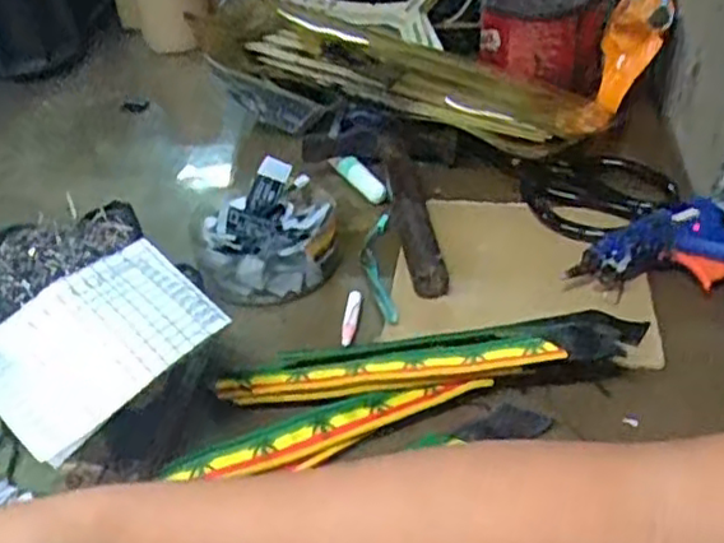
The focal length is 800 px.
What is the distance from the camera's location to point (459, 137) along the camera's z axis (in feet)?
1.960

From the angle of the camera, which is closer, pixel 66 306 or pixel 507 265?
pixel 66 306

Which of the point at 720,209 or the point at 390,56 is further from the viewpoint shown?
the point at 390,56

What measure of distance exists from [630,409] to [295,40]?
16.78 inches

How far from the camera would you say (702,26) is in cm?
57.0

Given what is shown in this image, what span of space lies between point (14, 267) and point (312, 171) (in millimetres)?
300

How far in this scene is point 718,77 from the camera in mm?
639

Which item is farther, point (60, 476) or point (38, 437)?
point (60, 476)

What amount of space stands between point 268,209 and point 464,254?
138mm

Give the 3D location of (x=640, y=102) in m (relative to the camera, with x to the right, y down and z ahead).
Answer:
(0.245, -0.148, 0.698)

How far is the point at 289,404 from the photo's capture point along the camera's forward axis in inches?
16.92

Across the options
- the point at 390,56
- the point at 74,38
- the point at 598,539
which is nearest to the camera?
the point at 598,539

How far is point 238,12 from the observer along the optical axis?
75.2 cm

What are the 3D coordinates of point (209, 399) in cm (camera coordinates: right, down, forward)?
(-8.3, 7.0, 43.5)

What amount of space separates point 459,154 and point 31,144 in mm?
454

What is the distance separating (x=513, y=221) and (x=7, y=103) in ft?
2.050

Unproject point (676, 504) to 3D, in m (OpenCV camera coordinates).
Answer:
(0.108, 0.080, 0.273)

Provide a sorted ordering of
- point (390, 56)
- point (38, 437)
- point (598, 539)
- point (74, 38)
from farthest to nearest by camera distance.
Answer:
point (74, 38)
point (390, 56)
point (38, 437)
point (598, 539)

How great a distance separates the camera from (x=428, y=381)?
1.394 ft

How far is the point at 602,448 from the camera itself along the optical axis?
301mm

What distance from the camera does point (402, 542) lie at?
29.4 cm

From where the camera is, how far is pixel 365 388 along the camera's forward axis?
1.405 ft

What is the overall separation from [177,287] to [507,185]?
1.101ft
